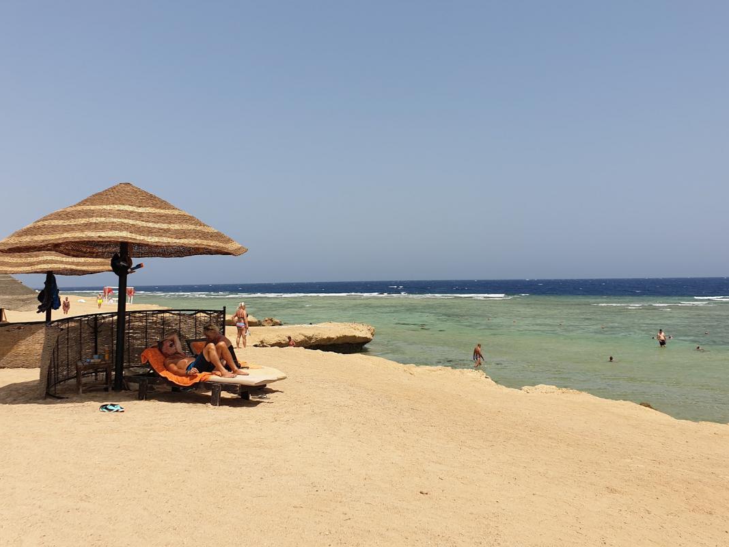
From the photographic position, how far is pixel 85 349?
29.5 ft

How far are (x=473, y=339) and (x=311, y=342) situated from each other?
33.9 feet

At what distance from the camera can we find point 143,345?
31.5 feet

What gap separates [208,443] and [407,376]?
732cm

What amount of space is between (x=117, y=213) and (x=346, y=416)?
4.69 m

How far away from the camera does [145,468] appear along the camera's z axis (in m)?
5.10

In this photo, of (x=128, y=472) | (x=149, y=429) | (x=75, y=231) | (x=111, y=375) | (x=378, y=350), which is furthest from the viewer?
(x=378, y=350)

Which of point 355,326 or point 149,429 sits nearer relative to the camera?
point 149,429

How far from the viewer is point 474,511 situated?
474cm

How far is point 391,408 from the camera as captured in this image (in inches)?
340

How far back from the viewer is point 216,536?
3.90m

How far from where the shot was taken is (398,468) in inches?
224

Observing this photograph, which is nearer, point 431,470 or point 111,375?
point 431,470

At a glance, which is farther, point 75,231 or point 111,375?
point 111,375

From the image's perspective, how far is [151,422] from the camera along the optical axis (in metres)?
6.78

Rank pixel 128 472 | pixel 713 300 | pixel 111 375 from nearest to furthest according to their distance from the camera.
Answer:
pixel 128 472, pixel 111 375, pixel 713 300

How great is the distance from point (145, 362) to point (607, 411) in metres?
8.95

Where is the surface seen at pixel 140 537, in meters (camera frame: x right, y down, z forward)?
(-1.64, 1.94, 3.81)

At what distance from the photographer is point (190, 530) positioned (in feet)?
13.0

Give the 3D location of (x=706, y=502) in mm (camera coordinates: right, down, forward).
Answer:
(3947, 2645, 5656)

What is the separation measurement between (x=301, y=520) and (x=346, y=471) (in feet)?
4.05

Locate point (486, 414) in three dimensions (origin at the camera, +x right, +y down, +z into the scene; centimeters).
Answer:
(218, 252, 895)

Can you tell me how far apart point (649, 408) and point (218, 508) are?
995 centimetres
